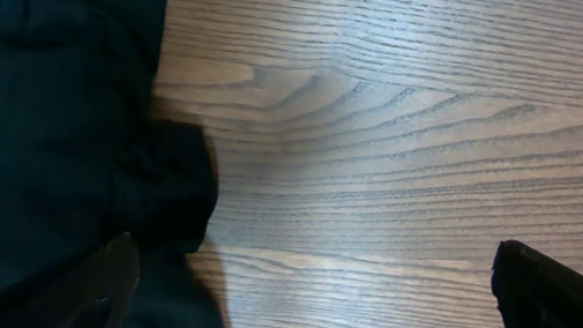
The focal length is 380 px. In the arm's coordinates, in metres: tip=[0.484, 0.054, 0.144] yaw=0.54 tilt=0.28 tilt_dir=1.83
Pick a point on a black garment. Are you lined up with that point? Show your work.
Black garment: pixel (40, 86)
Going straight down, the gripper lands at: (298, 131)
Error right in the picture ≈ -0.138 m
Error up in the picture ≈ 0.033 m
Picture right, in the arm's axes = (cos(yaw), sin(yaw)) = (cos(0.54), sin(0.54)) = (0.858, 0.514)
Picture up, in the arm's axes = (-sin(yaw), cos(yaw)) = (-0.514, 0.858)
Move = error right · picture right + error up · picture up = -0.138 · (0.858, 0.514) + 0.033 · (-0.514, 0.858) = (-0.135, -0.043) m
Goal = tip + move = (0.484, 0.054) + (-0.135, -0.043) = (0.349, 0.011) m
Distance to move = √((-0.135)² + (-0.043)²) = 0.142 m
Lined up (within 0.02 m)? 0.142 ≥ 0.02, so no
